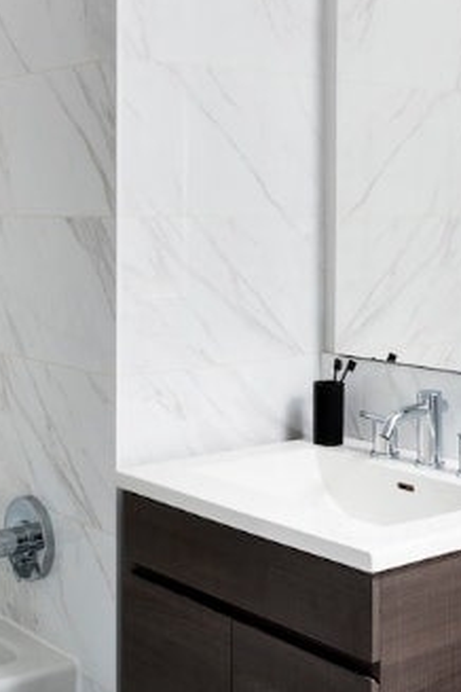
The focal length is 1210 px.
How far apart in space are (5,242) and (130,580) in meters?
0.82

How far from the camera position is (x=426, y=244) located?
2.46m

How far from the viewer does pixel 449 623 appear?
1881 millimetres

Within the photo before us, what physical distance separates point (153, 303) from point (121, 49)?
0.47 metres

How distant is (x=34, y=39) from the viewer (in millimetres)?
2533

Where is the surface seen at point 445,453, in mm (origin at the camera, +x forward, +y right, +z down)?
(2402, 422, 214)

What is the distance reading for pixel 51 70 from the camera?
8.13 feet

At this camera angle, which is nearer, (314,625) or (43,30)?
(314,625)

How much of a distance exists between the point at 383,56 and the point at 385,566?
1.19 m

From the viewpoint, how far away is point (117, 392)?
2.32 m

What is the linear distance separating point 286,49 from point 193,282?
1.78 feet

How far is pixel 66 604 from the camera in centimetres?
248

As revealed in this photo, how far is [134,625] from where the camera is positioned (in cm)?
230

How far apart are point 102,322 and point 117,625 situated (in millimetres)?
592

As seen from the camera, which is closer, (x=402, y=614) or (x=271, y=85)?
(x=402, y=614)

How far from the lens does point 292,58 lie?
2598 millimetres

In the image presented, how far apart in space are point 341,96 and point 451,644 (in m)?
1.23

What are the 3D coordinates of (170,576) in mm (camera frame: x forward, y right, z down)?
(2195, -110, 423)

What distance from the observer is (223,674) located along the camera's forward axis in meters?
2.06

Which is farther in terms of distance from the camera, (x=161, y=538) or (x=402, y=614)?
(x=161, y=538)

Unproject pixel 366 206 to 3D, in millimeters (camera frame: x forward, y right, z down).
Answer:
(2569, 282, -287)
